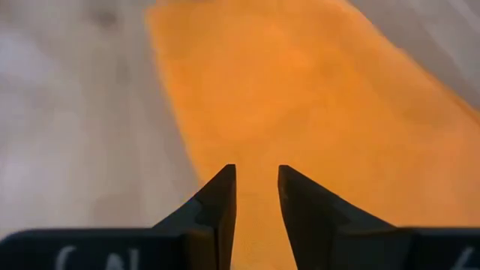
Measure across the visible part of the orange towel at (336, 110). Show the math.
Actual size ≈ 21.7 cm
Endpoints: (187, 146), (442, 85)
Size in the image = √((442 - 187)² + (146 - 85)²) = 262 px
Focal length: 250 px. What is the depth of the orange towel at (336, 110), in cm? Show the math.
Distance from the camera = focal length · actual size / size in the image = 250 · 21.7 / 262 = 20.7 cm
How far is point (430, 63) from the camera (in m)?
0.208
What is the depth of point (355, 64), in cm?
21.5
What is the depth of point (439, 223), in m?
0.161
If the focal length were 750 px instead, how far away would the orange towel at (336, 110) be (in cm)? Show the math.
Distance from the camera = focal length · actual size / size in the image = 750 · 21.7 / 262 = 62.1 cm
